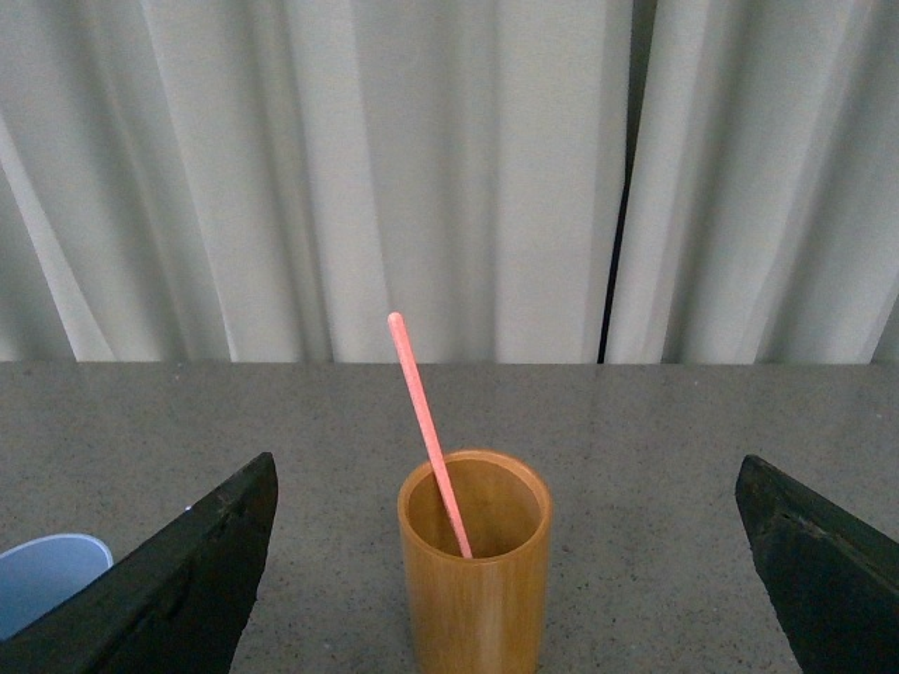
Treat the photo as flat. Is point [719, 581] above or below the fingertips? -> Below.
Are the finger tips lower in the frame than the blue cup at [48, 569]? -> No.
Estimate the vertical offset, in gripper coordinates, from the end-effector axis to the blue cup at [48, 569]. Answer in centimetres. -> Down: 19.3 cm.
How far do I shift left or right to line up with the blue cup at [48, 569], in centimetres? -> Left: 23.2 cm.
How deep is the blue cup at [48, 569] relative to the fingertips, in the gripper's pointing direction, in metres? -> About 0.127 m.
